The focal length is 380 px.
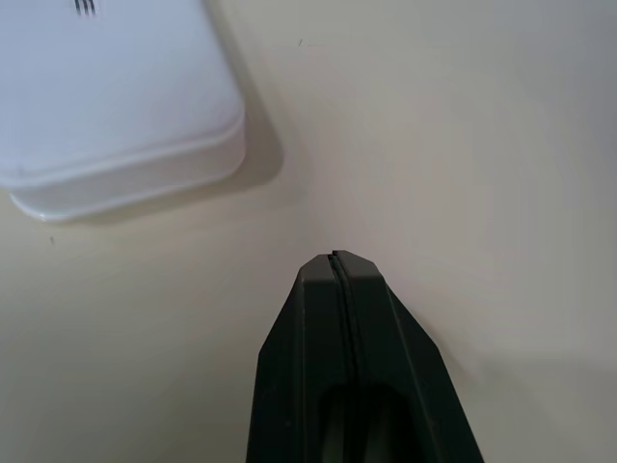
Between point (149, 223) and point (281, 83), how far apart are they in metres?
0.071

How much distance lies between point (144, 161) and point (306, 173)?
52mm

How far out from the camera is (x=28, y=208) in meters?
0.103

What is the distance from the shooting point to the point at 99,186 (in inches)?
3.99

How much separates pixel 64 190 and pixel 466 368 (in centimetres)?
11.8

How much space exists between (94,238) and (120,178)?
2.3 centimetres

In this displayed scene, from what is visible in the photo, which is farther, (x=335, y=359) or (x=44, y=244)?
(x=44, y=244)

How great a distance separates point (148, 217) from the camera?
0.115 metres

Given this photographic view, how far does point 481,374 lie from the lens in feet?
0.348

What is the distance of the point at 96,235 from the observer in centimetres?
11.1

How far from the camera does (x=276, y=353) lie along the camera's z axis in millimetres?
64

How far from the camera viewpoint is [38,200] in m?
0.098

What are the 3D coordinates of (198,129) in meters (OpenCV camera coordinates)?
(-0.028, -0.027, 0.101)

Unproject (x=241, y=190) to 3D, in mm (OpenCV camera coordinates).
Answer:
(-20, -13, 123)

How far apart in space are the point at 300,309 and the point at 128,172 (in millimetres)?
62

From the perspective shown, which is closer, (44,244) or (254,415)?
(254,415)

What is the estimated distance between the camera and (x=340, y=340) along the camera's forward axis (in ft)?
0.205

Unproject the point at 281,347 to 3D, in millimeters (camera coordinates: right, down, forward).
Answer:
(-4, 20, 65)

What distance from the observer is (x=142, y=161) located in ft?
0.322

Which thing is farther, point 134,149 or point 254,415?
point 134,149

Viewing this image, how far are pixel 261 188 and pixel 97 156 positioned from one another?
4.8 cm
